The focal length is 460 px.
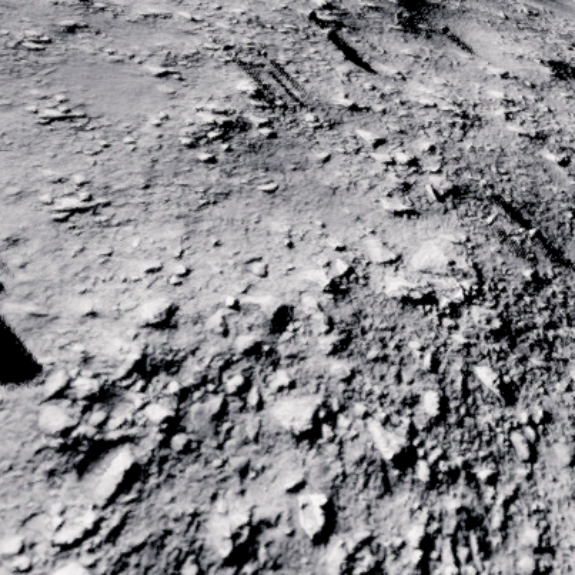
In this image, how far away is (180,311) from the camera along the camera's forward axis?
2.55ft

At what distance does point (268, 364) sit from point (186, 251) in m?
0.30

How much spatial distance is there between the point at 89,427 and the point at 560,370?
34.4 inches

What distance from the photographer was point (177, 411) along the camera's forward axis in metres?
0.64

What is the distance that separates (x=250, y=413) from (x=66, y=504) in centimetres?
27

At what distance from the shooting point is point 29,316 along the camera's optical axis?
2.26 feet

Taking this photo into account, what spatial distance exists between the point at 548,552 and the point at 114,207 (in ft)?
3.11

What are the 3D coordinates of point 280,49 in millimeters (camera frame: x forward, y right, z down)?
(1889, -36, -922)

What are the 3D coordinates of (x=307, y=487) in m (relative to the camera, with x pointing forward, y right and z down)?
(0.61, 0.03, 0.28)

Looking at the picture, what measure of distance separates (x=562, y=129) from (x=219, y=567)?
2177 mm

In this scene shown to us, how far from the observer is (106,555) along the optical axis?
0.48 metres

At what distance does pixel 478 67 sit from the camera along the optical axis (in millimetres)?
2409

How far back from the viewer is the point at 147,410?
24.7 inches

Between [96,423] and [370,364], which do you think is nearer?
[96,423]

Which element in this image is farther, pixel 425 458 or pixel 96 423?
pixel 425 458

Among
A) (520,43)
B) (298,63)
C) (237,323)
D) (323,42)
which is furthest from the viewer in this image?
(520,43)

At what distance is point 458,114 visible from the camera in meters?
1.85

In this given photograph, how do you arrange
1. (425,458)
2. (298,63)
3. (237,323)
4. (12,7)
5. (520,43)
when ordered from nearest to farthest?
(425,458) < (237,323) < (12,7) < (298,63) < (520,43)

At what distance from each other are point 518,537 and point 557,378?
14.6 inches

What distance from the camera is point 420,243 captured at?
1.13 m

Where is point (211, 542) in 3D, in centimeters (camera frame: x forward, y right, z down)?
(52, -9, 31)

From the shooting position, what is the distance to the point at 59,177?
37.8 inches

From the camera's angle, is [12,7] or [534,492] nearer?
[534,492]
